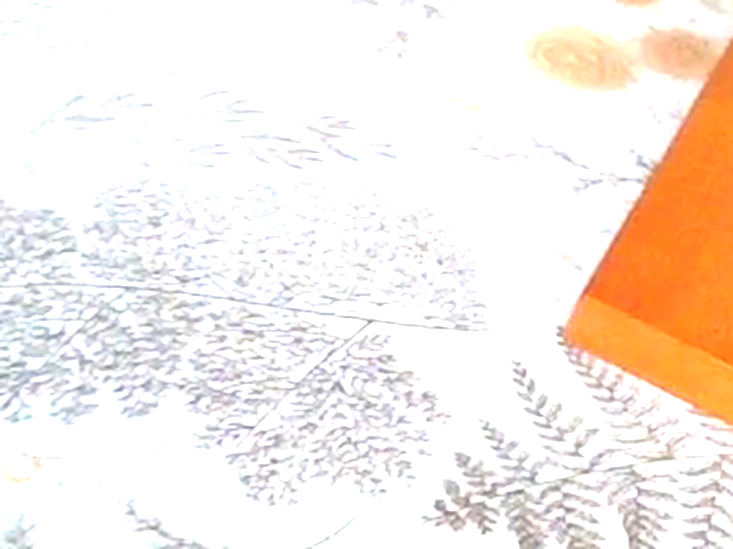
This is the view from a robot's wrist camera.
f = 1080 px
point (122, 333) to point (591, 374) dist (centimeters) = 11.8
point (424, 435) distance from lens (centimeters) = 25.3
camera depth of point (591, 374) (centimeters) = 27.4
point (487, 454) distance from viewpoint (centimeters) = 25.2
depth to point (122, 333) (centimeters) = 25.9
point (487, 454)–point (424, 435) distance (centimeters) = 1.5
